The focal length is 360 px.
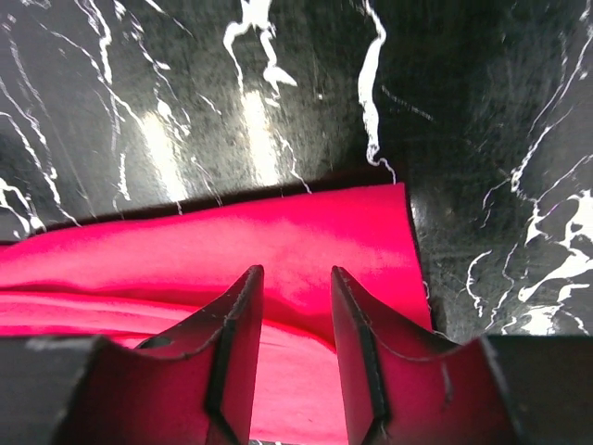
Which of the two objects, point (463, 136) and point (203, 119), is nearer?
point (463, 136)

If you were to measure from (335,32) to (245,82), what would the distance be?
0.138 feet

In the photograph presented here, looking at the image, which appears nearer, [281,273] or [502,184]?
[502,184]

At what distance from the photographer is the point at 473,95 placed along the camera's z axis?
0.438 ft

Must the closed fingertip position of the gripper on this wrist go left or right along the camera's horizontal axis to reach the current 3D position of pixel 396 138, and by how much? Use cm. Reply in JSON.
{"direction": "right", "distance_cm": 4.1}

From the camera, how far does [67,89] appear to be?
0.566 feet

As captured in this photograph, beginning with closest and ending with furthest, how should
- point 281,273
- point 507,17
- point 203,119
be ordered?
1. point 507,17
2. point 203,119
3. point 281,273

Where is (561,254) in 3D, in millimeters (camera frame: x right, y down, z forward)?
(115, 12, 157)

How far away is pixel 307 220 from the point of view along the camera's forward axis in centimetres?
17.3

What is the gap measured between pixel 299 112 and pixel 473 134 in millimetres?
70

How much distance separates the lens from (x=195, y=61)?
0.151m

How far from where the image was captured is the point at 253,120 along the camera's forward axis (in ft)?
0.522

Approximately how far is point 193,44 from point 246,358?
12.5 centimetres

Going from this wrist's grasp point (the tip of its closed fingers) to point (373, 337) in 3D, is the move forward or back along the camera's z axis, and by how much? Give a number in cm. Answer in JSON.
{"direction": "back", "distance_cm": 7.2}

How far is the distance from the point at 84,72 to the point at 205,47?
0.064 m

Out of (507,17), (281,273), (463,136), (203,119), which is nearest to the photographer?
(507,17)

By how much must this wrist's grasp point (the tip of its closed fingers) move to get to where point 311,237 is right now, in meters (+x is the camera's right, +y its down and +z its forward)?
(0.007, -0.014, 0.029)

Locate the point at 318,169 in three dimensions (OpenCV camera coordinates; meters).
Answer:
(0.008, -0.026, 0.164)

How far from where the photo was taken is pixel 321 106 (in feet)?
0.488

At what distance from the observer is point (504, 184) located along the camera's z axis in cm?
14.8

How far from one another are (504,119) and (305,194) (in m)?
0.087

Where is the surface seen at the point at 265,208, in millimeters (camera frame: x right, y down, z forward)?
(-17, -9, 176)

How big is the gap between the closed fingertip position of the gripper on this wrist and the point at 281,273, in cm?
4.6

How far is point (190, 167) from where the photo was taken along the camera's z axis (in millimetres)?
179

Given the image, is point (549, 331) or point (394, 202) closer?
point (394, 202)

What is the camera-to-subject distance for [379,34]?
131 millimetres

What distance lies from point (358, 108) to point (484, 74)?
47 mm
